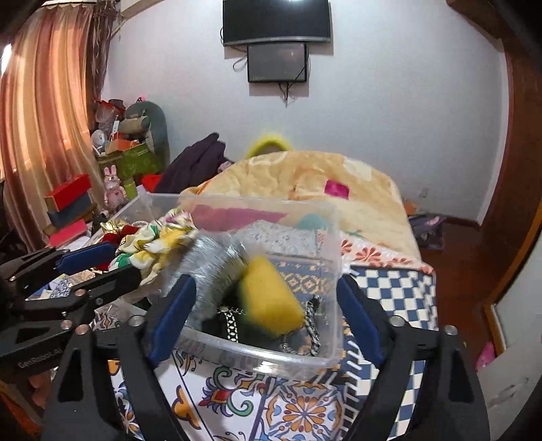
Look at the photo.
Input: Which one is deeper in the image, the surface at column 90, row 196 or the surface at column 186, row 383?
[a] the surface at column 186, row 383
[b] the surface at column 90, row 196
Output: b
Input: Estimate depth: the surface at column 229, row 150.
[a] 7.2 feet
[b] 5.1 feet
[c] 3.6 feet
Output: b
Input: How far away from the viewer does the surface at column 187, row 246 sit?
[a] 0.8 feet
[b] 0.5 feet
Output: b
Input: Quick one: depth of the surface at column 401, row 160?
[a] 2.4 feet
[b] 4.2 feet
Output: b
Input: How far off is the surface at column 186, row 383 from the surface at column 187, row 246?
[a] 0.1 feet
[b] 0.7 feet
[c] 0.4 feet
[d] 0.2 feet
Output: c
